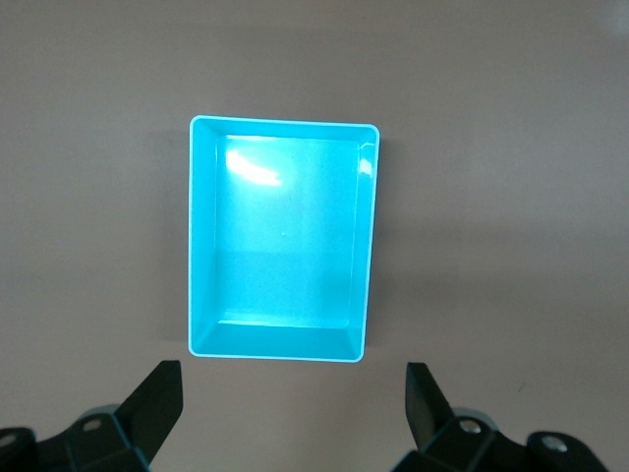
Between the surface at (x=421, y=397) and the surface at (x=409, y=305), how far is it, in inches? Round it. About 20 inches
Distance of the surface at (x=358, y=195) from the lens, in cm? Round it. About 60 centimetres
